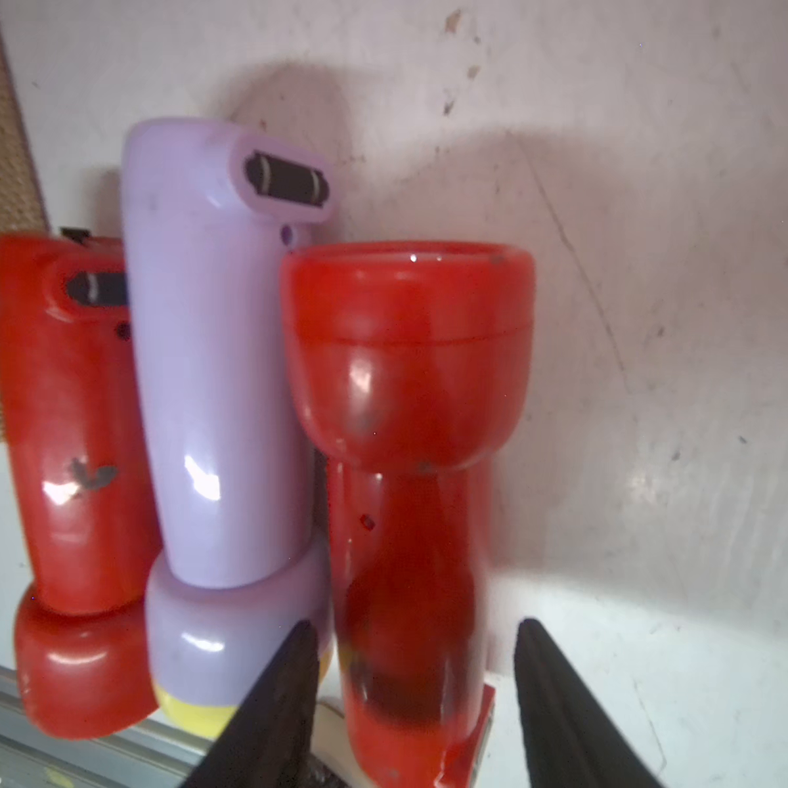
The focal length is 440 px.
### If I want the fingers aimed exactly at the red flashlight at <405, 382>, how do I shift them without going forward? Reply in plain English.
Roughly 0.3 cm to the left and 6.1 cm up.

